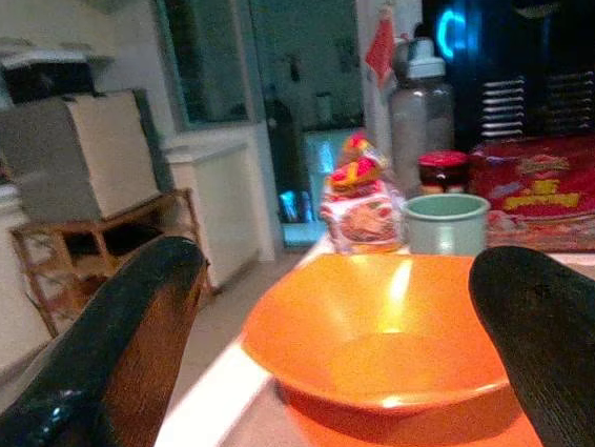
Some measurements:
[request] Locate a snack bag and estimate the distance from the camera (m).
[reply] column 363, row 206, 0.514 metres
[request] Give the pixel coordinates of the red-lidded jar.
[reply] column 440, row 173
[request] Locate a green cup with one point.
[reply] column 444, row 222
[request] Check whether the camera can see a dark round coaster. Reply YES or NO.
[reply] NO
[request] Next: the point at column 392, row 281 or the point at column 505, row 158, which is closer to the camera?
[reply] the point at column 392, row 281
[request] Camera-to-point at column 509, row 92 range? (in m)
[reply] 0.611 metres
